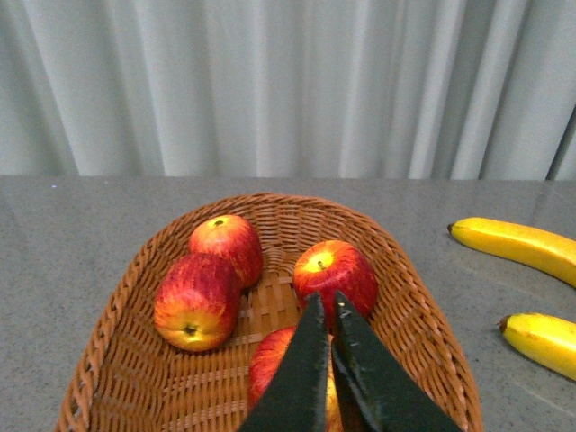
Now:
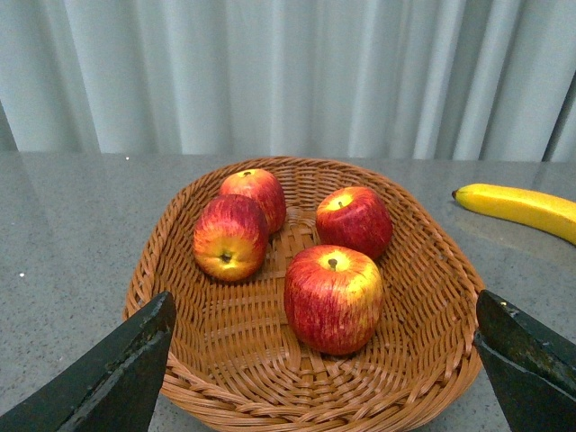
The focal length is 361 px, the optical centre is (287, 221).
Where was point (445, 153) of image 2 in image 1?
[443, 171]
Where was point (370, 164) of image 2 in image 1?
[362, 187]
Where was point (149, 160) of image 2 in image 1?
[129, 183]
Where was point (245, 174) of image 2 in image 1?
[216, 223]
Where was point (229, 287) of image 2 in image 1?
[197, 357]
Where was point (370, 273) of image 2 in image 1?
hidden
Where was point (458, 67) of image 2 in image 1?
[457, 81]
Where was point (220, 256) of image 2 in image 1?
[183, 328]
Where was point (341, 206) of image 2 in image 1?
[321, 267]
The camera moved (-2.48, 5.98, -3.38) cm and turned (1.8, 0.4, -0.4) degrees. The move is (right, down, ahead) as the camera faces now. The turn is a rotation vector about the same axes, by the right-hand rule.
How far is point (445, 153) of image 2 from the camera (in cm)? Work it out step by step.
Match in image 1: (443, 171)
Lens distortion: small
Corrected for the turn = (443, 171) rotated by (-1.8, -0.4, 0.4) degrees = (440, 184)
Shift in y = 184 - 153 = 31 px
Pixels from centre = 184 - 221 = -37 px
Depth = (focal length · move down - pixels from centre · move ahead) / shift = (361 · 5.98 - (-37) · (-3.38)) / 31 = (2158.78 - 125.06) / 31 = 2033.72 / 31 = 65.6 cm
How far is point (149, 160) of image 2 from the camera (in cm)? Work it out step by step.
Match in image 1: (129, 183)
Lens distortion: small
Corrected for the turn = (129, 183) rotated by (-1.8, -0.4, 0.4) degrees = (127, 193)
Shift in y = 193 - 160 = 33 px
Pixels from centre = 193 - 221 = -28 px
Depth = (focal length · move down - pixels from centre · move ahead) / shift = (361 · 5.98 - (-28) · (-3.38)) / 33 = (2158.78 - 94.64) / 33 = 2064.14 / 33 = 62.5 cm
